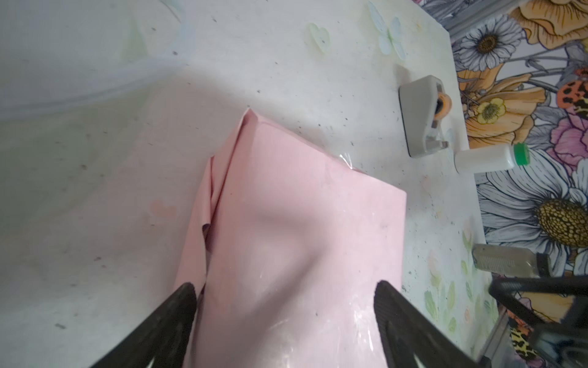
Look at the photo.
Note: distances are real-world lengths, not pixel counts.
1. What's the spatial distance between the point at column 423, row 24 and the point at column 269, row 205? A rough figure will do. Don't use digits.
Fifty-nine centimetres
2. How long would a straight line from the point at column 207, row 110 to the point at column 123, row 152 be? A rough figure will do. Don't use digits.
Seven centimetres
3. The point at column 269, row 205 closer than the point at column 456, row 260?
Yes
4. Compute the depth of the point at column 123, row 152 in camera coordinates. A rough figure will do. Don't use digits.
Fourteen centimetres
5. Which one is more in the foreground, the point at column 51, row 320 or the point at column 423, row 24?
The point at column 51, row 320
6. Let me know the depth of the point at column 207, row 110. A rough figure will do. Don't use digits.
Seventeen centimetres
7. Straight-line distance, the point at column 51, row 320 to the point at column 456, row 260? A rough figure will do. Don't use digits.
Fifty-six centimetres
8. Estimate the camera's range to the point at column 395, row 133. A rough figure will do. Don't use digits.
Thirty-four centimetres
